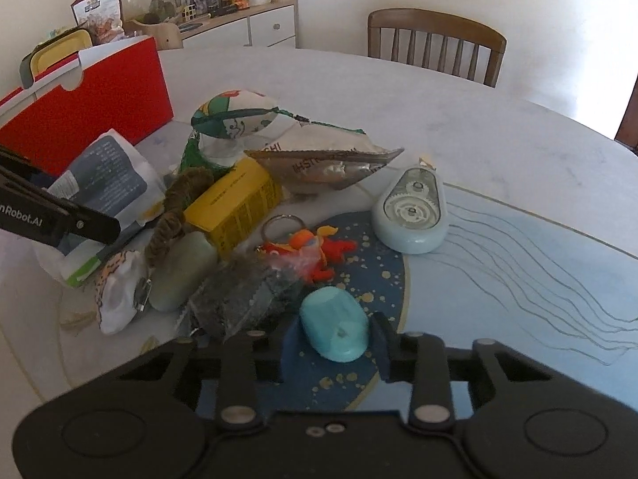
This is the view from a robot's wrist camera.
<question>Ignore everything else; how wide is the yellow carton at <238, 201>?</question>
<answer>0.040 m wide.</answer>
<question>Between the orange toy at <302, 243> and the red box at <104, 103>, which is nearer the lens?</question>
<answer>The orange toy.</answer>
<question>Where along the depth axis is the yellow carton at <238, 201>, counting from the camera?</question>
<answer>Roughly 0.193 m.</answer>
